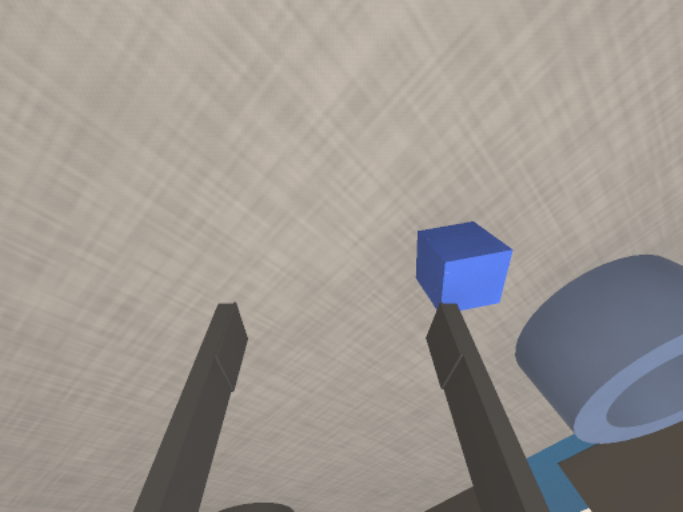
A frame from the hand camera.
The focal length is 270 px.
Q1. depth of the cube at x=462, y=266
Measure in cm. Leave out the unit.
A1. 10.8

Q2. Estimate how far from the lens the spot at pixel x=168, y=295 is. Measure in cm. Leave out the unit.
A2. 12.7

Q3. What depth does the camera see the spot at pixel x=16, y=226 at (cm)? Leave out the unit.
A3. 10.2

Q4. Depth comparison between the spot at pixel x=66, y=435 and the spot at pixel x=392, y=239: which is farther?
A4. spot at pixel x=66, y=435

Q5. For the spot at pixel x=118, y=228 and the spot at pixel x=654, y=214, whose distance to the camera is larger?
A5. spot at pixel x=654, y=214

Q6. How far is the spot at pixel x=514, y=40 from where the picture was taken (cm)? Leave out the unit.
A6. 9.6

